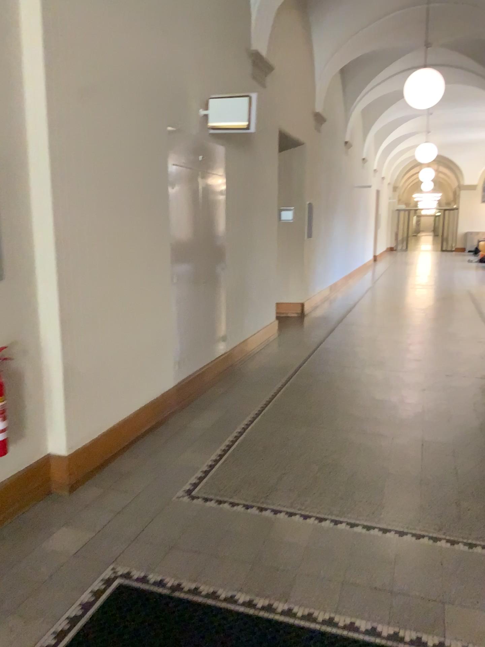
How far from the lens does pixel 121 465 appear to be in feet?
11.2

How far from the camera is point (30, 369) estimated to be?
2840mm

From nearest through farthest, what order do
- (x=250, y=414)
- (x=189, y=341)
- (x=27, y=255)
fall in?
(x=27, y=255)
(x=250, y=414)
(x=189, y=341)

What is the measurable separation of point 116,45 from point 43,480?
8.47 ft

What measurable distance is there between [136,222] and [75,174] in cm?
68

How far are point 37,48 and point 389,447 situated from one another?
315cm

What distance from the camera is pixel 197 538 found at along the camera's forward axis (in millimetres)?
2604

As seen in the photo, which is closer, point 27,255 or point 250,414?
point 27,255

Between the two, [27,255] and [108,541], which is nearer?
[108,541]

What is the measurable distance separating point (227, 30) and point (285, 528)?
14.1 ft

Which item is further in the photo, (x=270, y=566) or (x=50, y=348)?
(x=50, y=348)

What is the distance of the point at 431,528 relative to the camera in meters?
2.69

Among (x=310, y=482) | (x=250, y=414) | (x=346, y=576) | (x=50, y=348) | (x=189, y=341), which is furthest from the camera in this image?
(x=189, y=341)

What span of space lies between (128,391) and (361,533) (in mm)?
1812

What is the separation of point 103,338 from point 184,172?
5.40 feet

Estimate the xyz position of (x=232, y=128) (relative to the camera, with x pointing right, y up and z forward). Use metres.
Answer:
(-0.08, 1.56, 4.49)

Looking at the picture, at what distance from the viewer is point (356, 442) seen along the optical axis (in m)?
3.75

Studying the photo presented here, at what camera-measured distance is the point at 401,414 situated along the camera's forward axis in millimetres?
4305

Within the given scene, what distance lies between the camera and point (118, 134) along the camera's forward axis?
339 centimetres

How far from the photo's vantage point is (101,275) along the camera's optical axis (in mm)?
3320

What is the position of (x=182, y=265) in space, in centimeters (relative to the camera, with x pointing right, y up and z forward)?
(-48, 41, 434)

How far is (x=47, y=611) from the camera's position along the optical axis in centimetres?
212

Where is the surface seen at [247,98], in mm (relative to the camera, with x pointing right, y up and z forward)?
(51, 1815, 4508)
